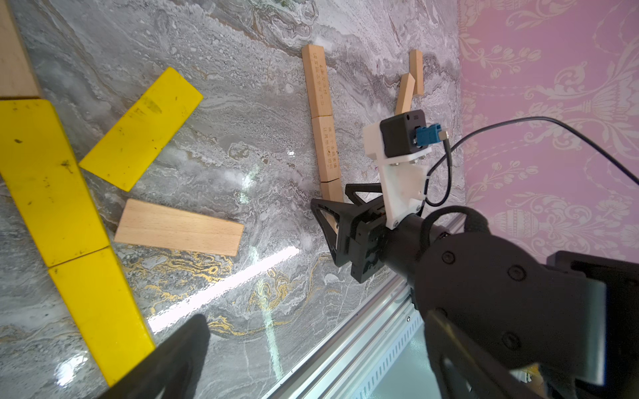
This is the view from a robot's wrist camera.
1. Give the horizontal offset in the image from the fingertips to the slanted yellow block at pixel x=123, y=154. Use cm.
13.4 centimetres to the left
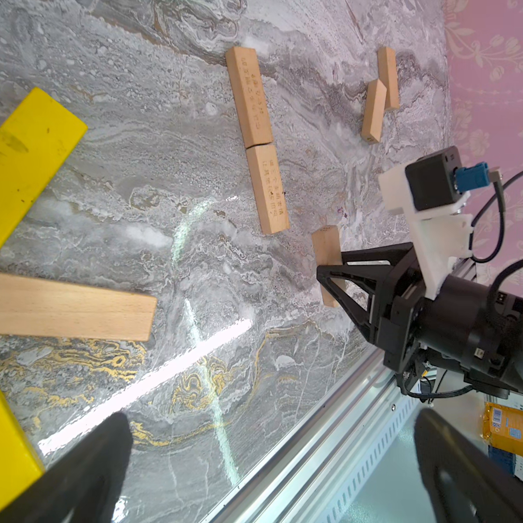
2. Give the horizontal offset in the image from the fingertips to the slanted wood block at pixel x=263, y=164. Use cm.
0.8 centimetres to the left
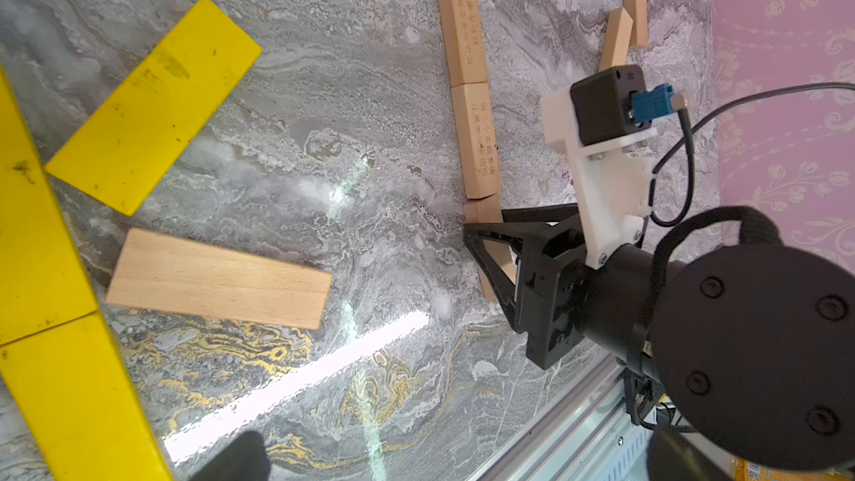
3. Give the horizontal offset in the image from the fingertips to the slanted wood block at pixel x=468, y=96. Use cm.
0.8 centimetres to the right
